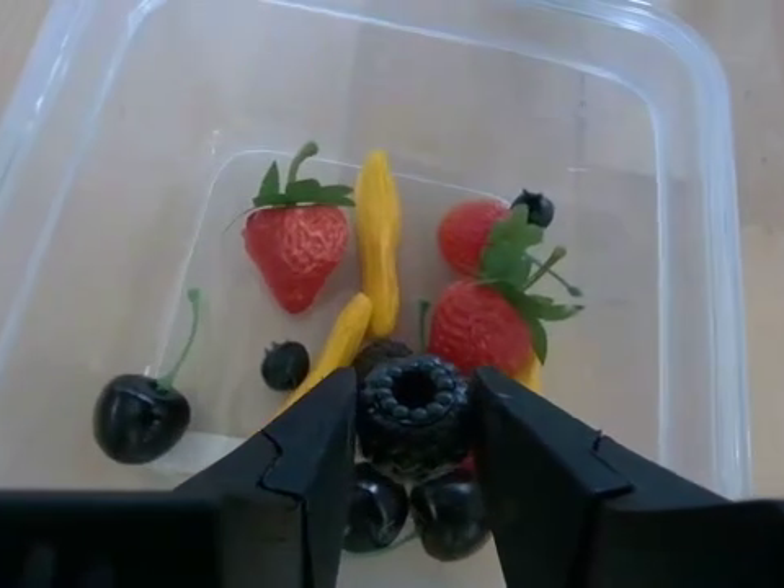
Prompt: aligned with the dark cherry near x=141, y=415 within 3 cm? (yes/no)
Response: no

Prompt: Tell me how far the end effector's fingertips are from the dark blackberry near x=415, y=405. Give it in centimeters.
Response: Something like 0.8 cm.

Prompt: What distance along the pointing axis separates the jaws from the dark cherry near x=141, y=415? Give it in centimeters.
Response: 2.7 cm along the approach axis.

